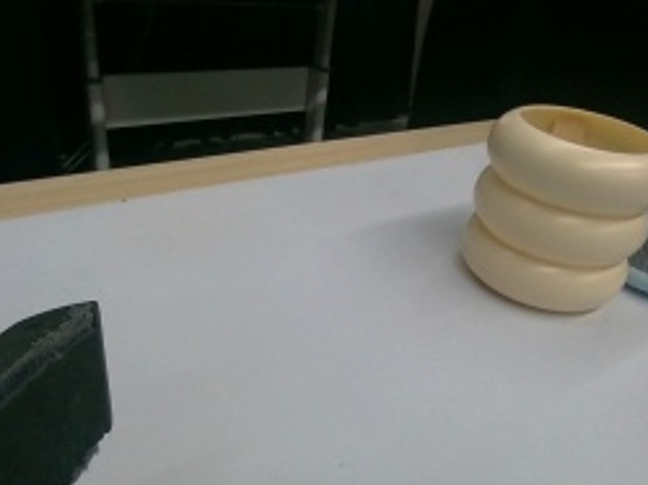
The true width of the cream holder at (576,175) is 9.5 centimetres.
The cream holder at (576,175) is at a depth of 28.6 centimetres.
